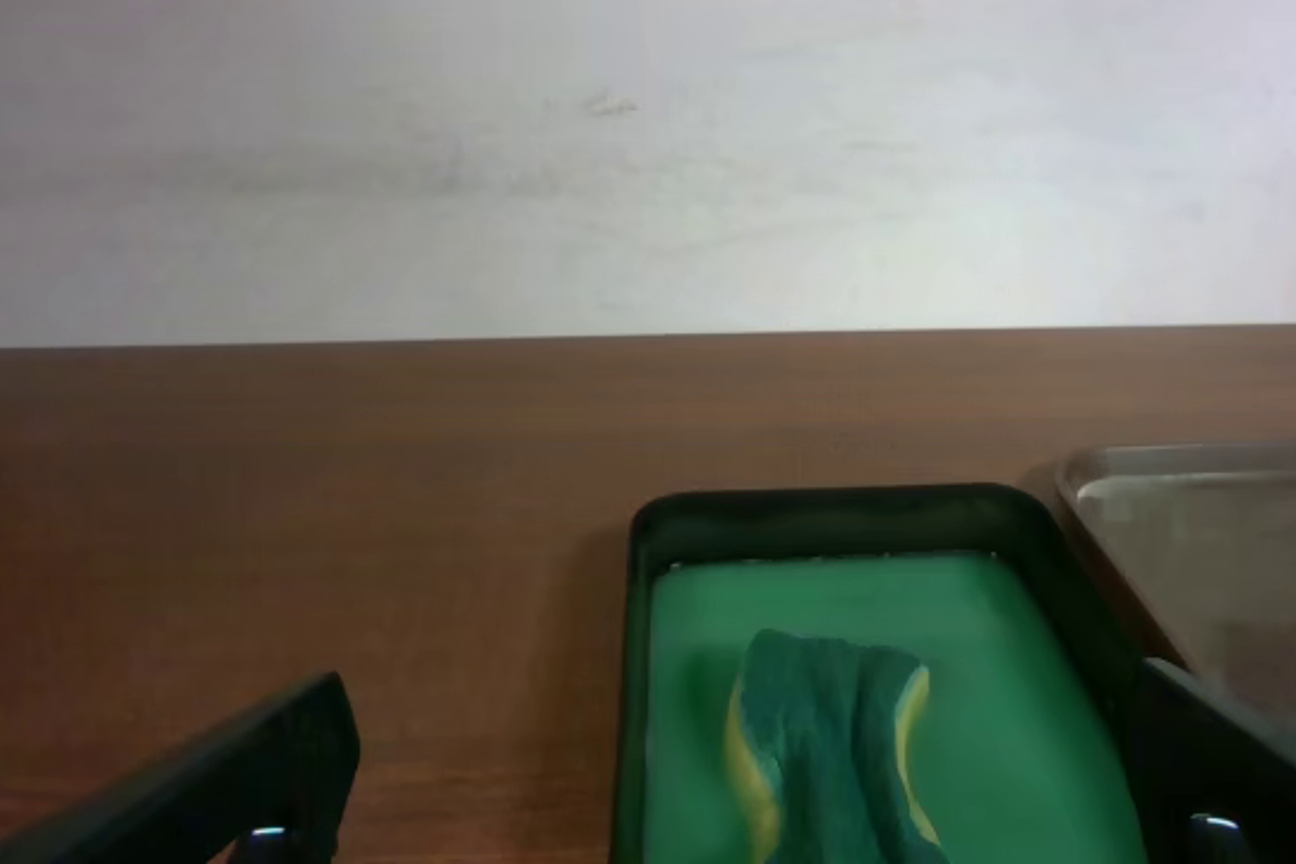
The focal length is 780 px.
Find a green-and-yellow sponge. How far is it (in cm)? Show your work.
Pixel: (829, 694)
Edge pixels: (726, 747), (906, 747)
Size in pixels = 906 - 726 = 180 px
True size ~ 6.1 cm
Depth = focal length * true size / size in pixels = 780 * 6.1 / 180 = 26.4 cm
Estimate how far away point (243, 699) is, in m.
0.306
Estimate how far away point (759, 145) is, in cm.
56.2
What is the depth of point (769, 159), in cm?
56.7
